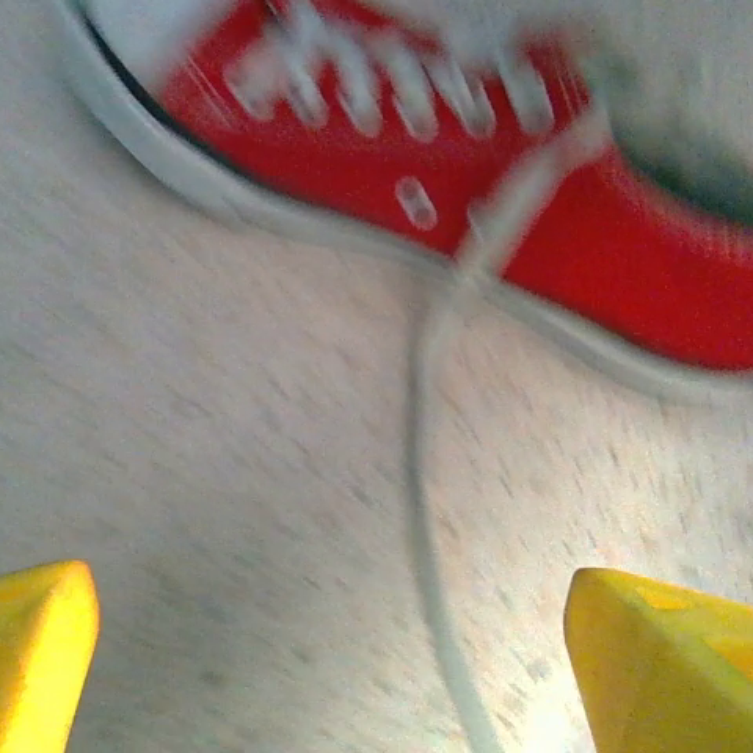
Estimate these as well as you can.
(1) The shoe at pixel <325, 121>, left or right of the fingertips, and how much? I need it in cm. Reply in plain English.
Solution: 0.2 centimeters to the left.
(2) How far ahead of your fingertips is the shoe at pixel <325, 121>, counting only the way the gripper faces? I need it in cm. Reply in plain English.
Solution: 11.8 centimeters along the approach axis.
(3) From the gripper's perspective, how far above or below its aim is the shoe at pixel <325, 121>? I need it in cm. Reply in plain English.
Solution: A correction of 5.9 centimeters up.
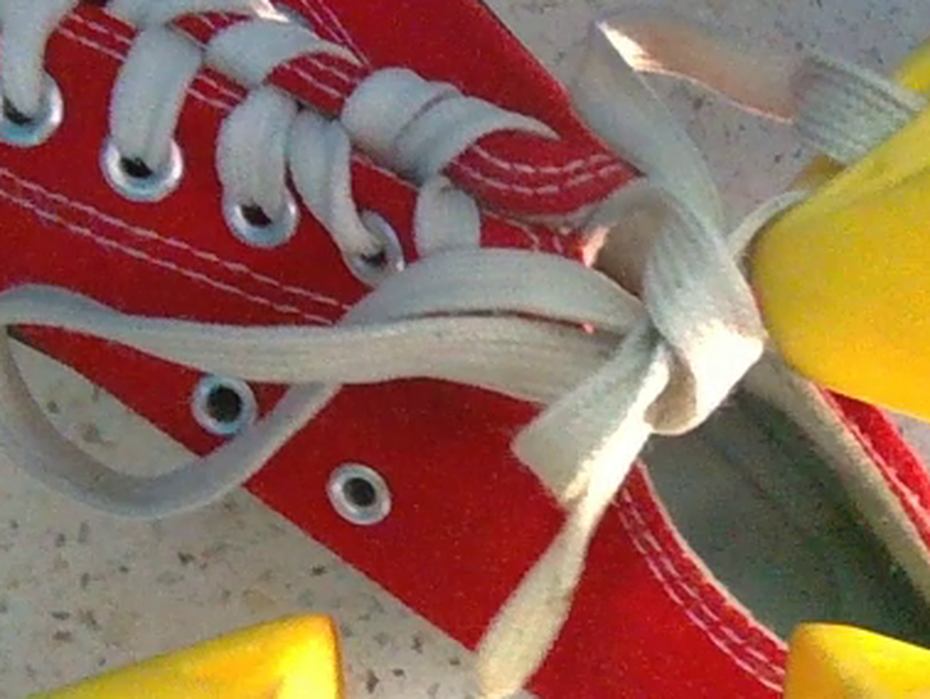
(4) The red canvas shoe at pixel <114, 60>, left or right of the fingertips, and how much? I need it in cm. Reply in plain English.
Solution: 5.5 centimeters to the left.
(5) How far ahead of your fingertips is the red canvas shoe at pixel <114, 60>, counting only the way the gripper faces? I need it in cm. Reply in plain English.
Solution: 4.9 centimeters along the approach axis.
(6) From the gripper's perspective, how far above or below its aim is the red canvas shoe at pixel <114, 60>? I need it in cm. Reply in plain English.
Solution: A correction of 4.9 centimeters up.
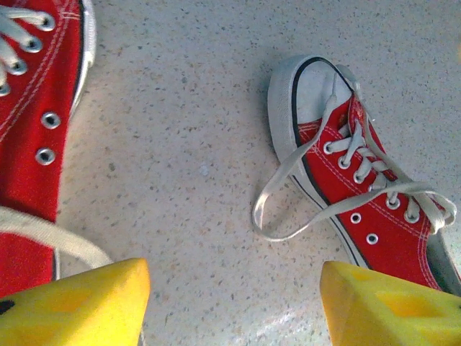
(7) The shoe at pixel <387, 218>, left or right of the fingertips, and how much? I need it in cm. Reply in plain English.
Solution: 11.4 centimeters to the right.
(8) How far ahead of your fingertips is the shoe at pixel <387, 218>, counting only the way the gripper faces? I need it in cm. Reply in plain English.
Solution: 10.5 centimeters along the approach axis.
